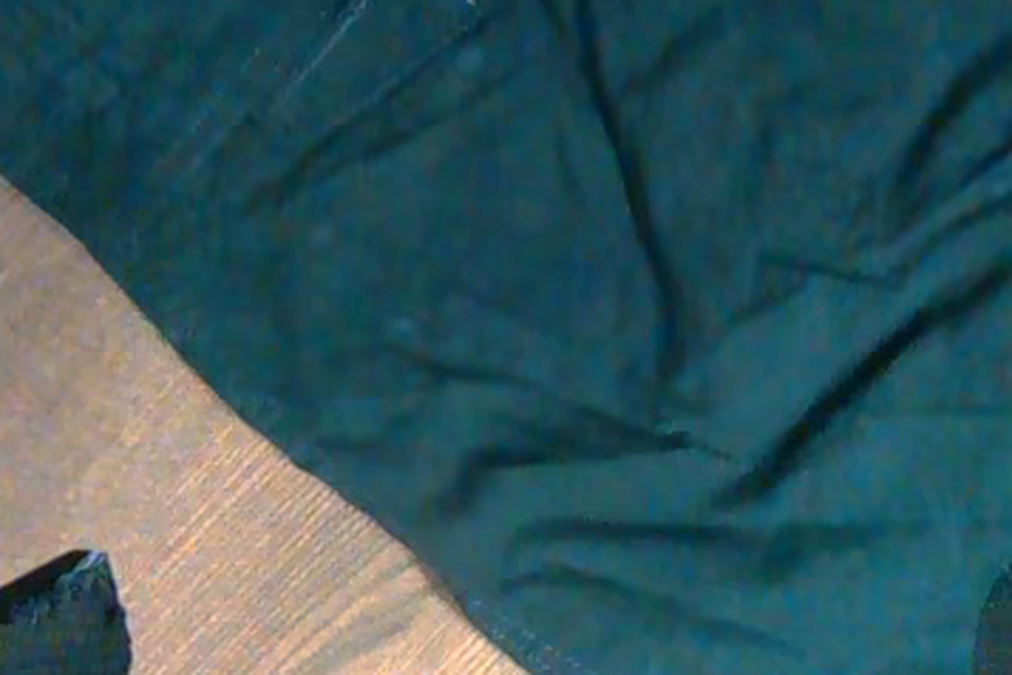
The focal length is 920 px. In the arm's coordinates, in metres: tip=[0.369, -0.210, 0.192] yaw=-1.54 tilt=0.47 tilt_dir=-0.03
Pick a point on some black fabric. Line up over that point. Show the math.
Black fabric: at (718, 146)
Where the gripper would land: (532, 404)
Gap right in the image ~ 0.059 m
Gap up in the image ~ 0.083 m
Image right, in the arm's axes = (cos(yaw), sin(yaw)) = (cos(-1.54), sin(-1.54)) = (0.031, -1.000)
Image up, in the arm's axes = (-sin(yaw), cos(yaw)) = (1.000, 0.031)
Move = gap right * image right + gap up * image up = 0.059 * (0.031, -1.000) + 0.083 * (1.000, 0.031) = (0.085, -0.056) m
New position = tip + move = (0.369, -0.210) + (0.085, -0.056) = (0.454, -0.266) m
Distance to move = sqrt(0.085**2 + (-0.056)**2) = 0.102 m
Lined up to begin with (within 0.02 m)? 0.102 >= 0.02, so no
